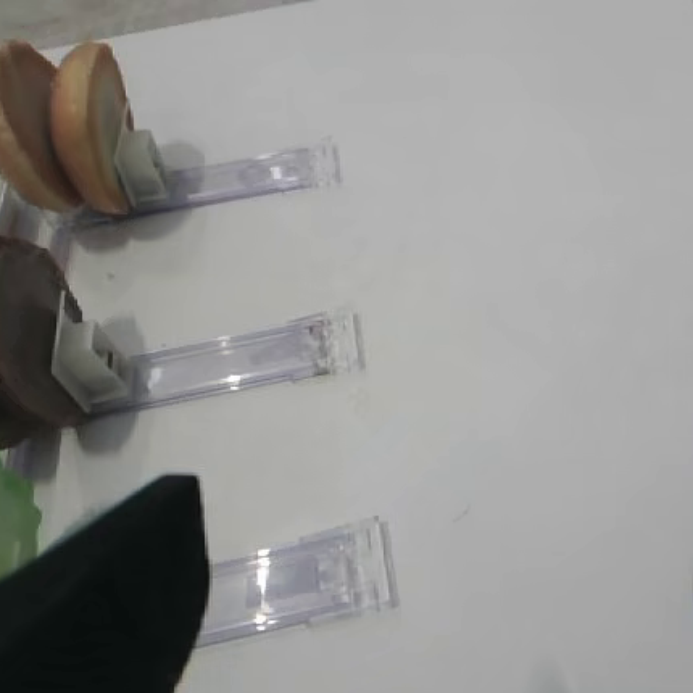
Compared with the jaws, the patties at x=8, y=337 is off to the left.
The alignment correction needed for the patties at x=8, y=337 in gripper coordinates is 0.185 metres left and 0.045 metres down.
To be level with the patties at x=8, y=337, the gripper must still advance 0.210 metres.
